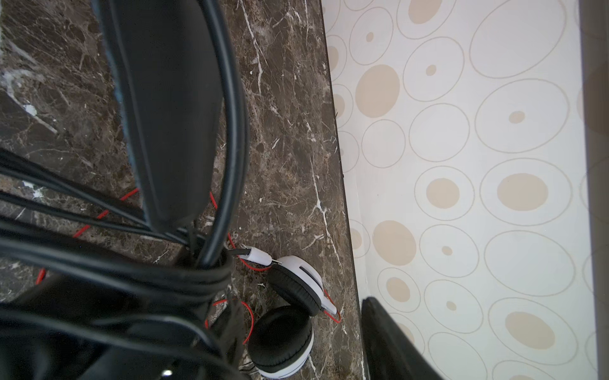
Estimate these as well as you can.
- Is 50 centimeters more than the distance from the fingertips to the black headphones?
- Yep
